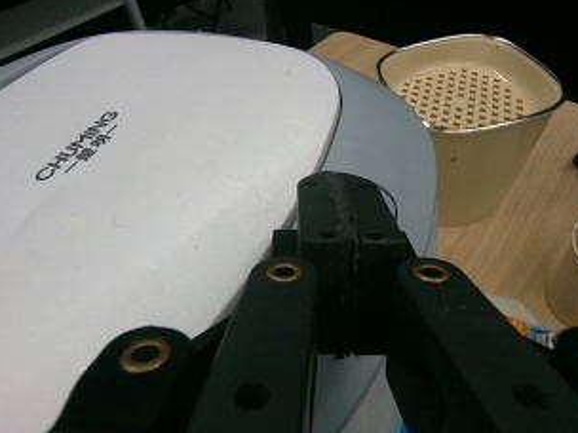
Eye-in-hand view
Give me the difference in range between the spot at 478,135 and the spot at 377,204, the first being farther. Use a full sentence.
Answer:
Seen from the camera, the spot at 478,135 lies further off than the spot at 377,204 by about 8.7 in.
I need to know which is nearer the camera, the spot at 440,107 or the spot at 341,112. Use a full sentence.
Answer:
For the spot at 440,107 versus the spot at 341,112, closer to the camera is the spot at 341,112.
Depth of the white lid at 94,211 from the viewer? Use a full sentence.
Answer:
Relative to the camera, the white lid at 94,211 sits at a depth of 5.1 in.
Give me the depth of the spot at 470,109. Use a full sentence.
Answer:
The spot at 470,109 lies at roughly 14.6 in from the camera.
